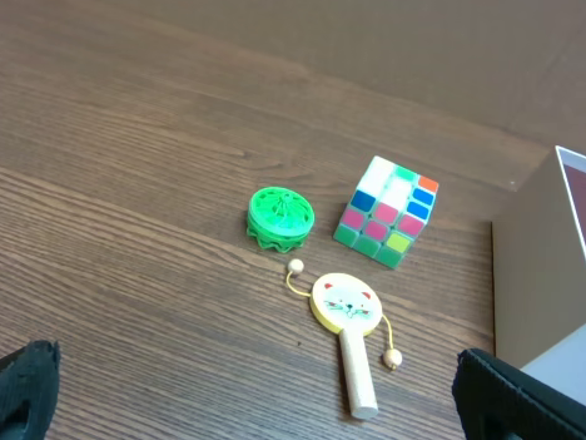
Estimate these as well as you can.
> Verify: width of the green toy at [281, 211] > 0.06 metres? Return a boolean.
false
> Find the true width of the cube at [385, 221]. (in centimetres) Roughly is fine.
About 6 centimetres.
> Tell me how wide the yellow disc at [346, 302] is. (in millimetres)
Looks like 51 millimetres.
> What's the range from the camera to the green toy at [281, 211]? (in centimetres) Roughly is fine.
Roughly 31 centimetres from the viewpoint.
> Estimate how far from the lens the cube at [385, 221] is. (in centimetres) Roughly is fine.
30 centimetres or so.
